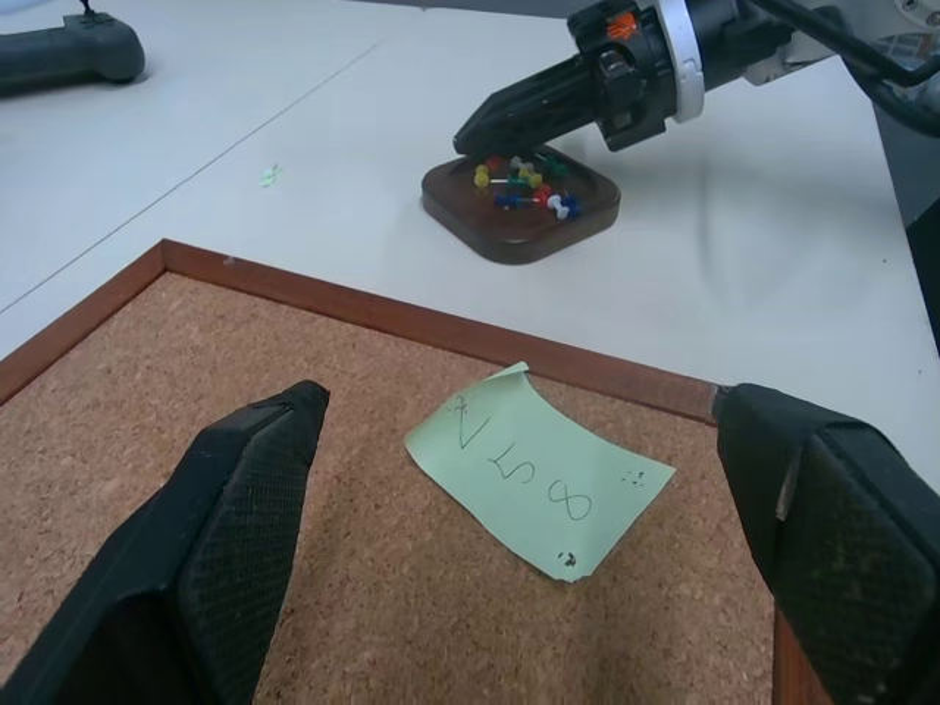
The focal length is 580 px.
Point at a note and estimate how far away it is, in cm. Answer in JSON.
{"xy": [550, 488], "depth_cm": 17.9}
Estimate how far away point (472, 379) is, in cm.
21.2
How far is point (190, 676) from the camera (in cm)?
6.0
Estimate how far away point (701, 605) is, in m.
0.153
